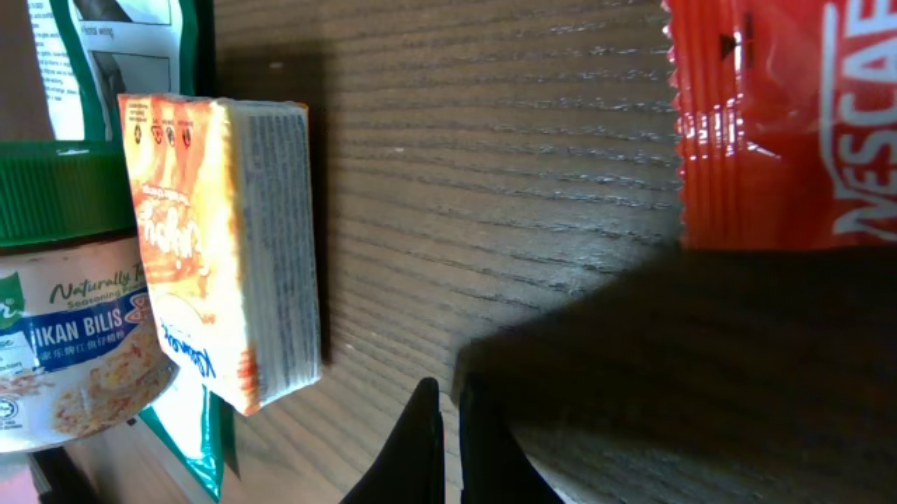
### Distance and direction, both horizontal and vertical, from the gripper's aim to the red packet? Measure in cm. A rough figure will do.
Right: 4cm, up: 7cm.

### Camera view: the Knorr jar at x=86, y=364 left or right of the gripper?
Left.

### find the forward offset of the Knorr jar from the fingertips along the approach axis
Measure in cm. A rough figure will do.
Approx. 3cm.

